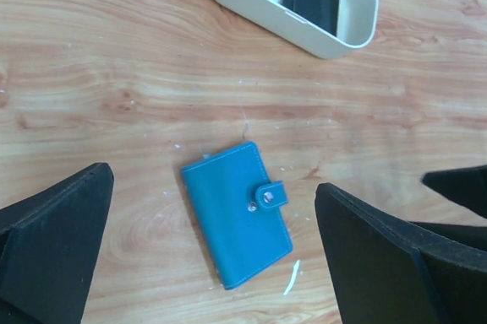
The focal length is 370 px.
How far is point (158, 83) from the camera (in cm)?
30.5
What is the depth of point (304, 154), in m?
0.36
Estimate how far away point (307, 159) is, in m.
0.36
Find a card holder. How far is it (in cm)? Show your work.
Location: (238, 200)
Opposite edges: (220, 153), (266, 268)
Size in the image = √((266 - 220)² + (268 - 153)²) = 124 px
Real size ≈ 10.4 cm
Distance from the camera = focal length · real size / size in the image = 370 · 10.4 / 124 = 31.0 cm
